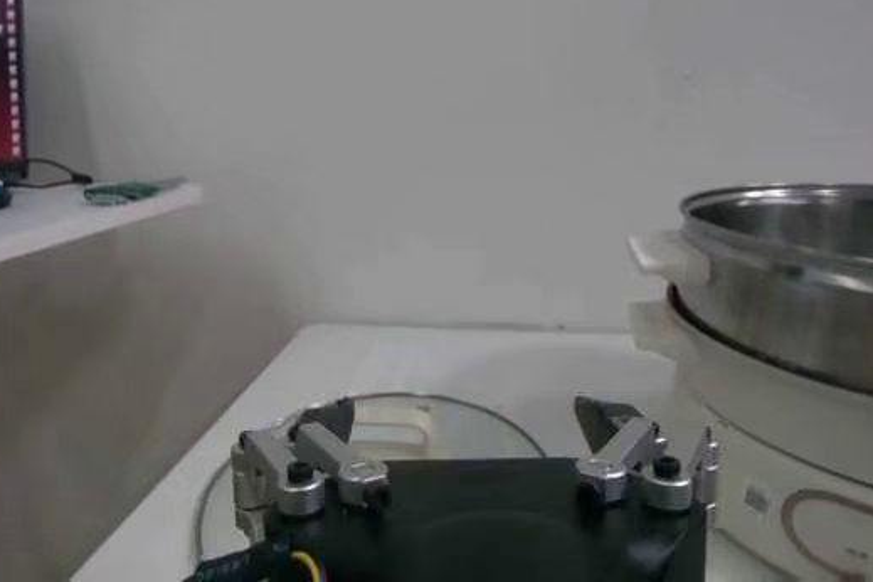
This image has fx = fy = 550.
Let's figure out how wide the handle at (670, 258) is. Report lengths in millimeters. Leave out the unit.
46
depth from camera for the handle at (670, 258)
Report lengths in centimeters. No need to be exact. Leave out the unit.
37
